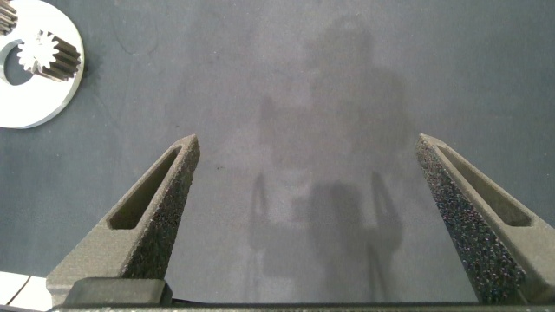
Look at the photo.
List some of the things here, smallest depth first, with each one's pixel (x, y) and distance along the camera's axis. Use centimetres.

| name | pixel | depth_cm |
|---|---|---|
| metal gear | [46, 55] | 25.5 |
| white object | [35, 102] | 28.4 |

